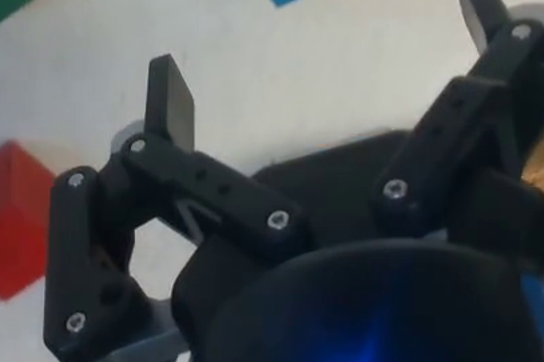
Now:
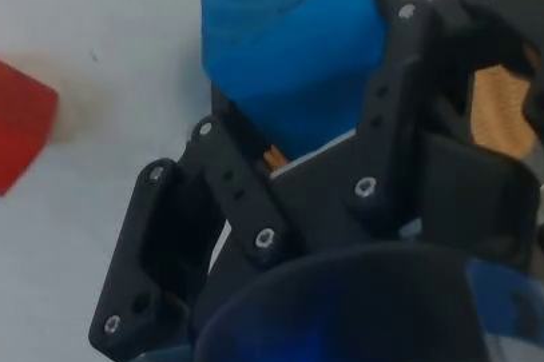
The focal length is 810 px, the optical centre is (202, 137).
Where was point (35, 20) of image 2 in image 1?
[79, 116]
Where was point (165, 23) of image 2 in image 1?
[207, 138]
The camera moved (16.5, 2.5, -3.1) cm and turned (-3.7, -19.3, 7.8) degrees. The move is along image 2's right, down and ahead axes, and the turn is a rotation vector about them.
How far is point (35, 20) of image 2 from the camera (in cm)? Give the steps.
Match in image 1: (79, 116)
Lens distortion: small
Corrected for the turn = (79, 116) rotated by (3.7, 19.3, -7.8) degrees = (348, 61)
Parallax in x = 348 - 35 = 313 px
Pixels from centre = 348 - 202 = 146 px
Depth = (focal length · move right - pixels from centre · move ahead) / parallax = (810 · 16.5 - 146 · (-3.1)) / 313 = (13365 - (-452.6)) / 313 = 13817.6 / 313 = 44.1 cm
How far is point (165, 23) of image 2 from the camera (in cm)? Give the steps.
Match in image 1: (207, 138)
Lens distortion: small
Corrected for the turn = (207, 138) rotated by (3.7, 19.3, -7.8) degrees = (487, 63)
Parallax in x = 487 - 165 = 322 px
Pixels from centre = 487 - 202 = 285 px
Depth = (focal length · move right - pixels from centre · move ahead) / parallax = (810 · 16.5 - 285 · (-3.1)) / 322 = (13365 - (-883.5)) / 322 = 14248.5 / 322 = 44.2 cm
